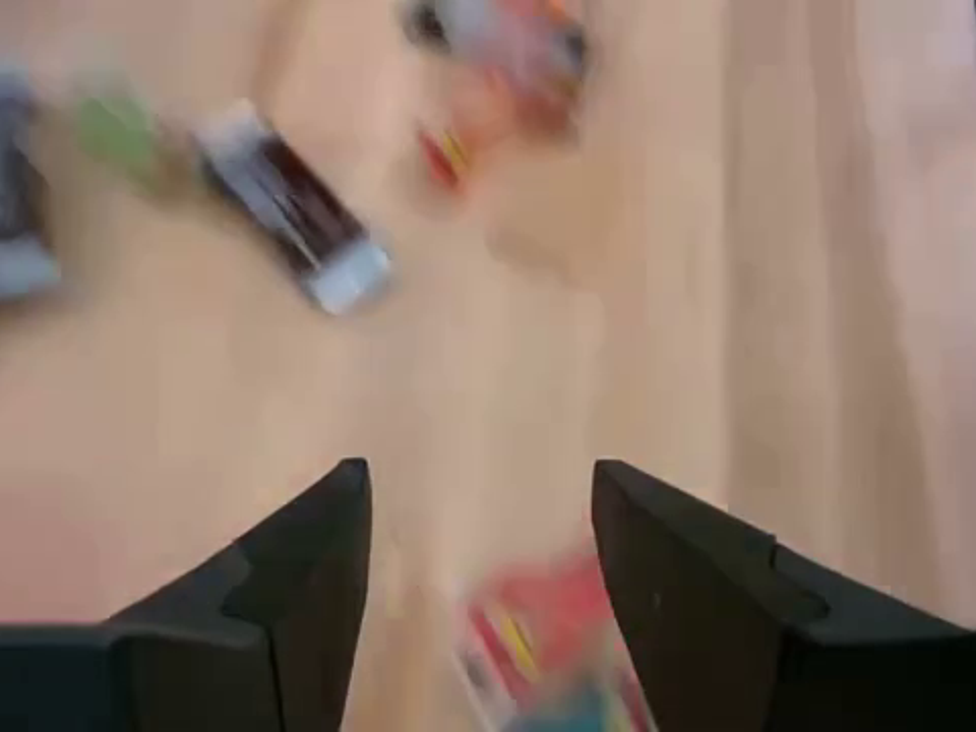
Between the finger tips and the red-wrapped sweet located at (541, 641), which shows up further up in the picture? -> In the picture, the finger tips appear further up.
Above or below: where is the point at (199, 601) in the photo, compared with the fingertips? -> In the photo, the point at (199, 601) is below the fingertips.
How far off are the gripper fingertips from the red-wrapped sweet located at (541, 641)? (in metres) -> About 0.088 m from the red-wrapped sweet located at (541, 641).
